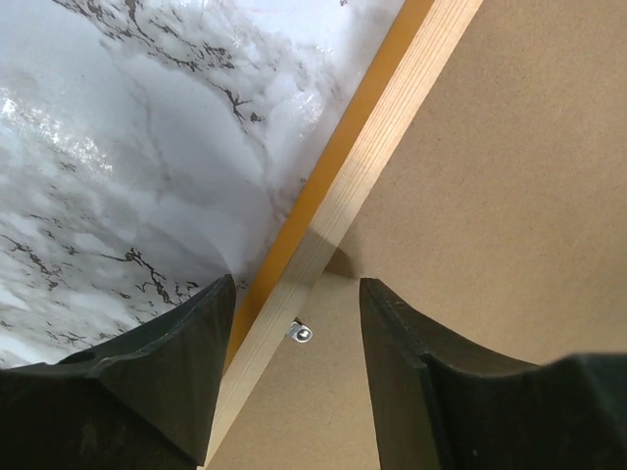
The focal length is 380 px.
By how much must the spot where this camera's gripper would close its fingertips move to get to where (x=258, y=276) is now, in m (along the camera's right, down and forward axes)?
(-0.017, -0.004, 0.005)

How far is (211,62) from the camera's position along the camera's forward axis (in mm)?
120

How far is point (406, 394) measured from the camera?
80 millimetres

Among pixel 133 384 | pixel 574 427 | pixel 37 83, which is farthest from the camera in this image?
pixel 37 83

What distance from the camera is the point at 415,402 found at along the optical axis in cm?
7.3

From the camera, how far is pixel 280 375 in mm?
173

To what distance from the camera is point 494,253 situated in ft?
0.58

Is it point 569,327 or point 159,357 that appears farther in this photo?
point 569,327

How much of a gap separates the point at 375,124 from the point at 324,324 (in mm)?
86

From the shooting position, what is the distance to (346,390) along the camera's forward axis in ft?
0.62

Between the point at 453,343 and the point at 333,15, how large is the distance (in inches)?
4.22

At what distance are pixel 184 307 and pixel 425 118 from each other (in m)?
0.10

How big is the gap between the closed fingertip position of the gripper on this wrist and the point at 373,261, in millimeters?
33

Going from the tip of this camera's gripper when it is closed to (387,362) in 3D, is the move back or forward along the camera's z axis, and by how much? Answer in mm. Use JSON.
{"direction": "back", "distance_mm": 49}

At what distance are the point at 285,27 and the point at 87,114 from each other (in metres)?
0.07

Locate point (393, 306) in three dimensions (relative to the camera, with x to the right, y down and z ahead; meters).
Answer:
(0.022, 0.019, 0.108)

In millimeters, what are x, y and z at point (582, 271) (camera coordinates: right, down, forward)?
(142, 17, 203)

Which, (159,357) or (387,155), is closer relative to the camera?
(159,357)

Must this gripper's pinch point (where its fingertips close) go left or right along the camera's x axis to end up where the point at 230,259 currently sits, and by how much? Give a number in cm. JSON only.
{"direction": "left", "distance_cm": 2.7}

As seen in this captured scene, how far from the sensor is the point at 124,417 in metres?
0.06

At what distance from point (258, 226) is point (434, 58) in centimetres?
8.5

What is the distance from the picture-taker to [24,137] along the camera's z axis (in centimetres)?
11.4

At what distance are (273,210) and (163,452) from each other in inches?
3.51

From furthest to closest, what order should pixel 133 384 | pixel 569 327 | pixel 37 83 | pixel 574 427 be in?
pixel 569 327 → pixel 37 83 → pixel 133 384 → pixel 574 427

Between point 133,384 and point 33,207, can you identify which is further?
point 33,207

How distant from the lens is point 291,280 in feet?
0.47

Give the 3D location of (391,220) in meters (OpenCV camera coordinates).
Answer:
(0.030, -0.007, 0.152)
